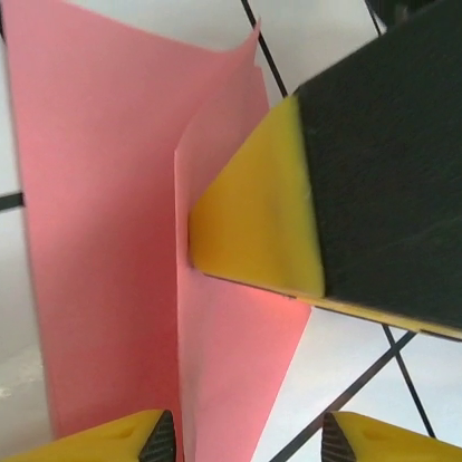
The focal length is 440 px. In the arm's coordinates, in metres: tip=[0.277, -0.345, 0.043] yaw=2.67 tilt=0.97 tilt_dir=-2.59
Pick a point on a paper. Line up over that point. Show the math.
Paper: pixel (99, 223)
Going straight down, the gripper lands at: (173, 427)
Offset right in the image ≈ -0.026 m
Offset up in the image ≈ 0.053 m
Image right, in the arm's axes = (cos(yaw), sin(yaw)) = (cos(2.67), sin(2.67)) = (-0.891, 0.454)
Image up, in the arm's axes = (-sin(yaw), cos(yaw)) = (-0.454, -0.891)
Move = offset right × image right + offset up × image up = -0.026 × (-0.891, 0.454) + 0.053 × (-0.454, -0.891) = (-0.001, -0.059) m
New position = tip + move = (0.277, -0.345) + (-0.001, -0.059) = (0.276, -0.404) m
Length of the move = √((-0.001)² + (-0.059)²) = 0.059 m
Lined up before the move (within 0.02 m)? 0.059 ≥ 0.02, so no
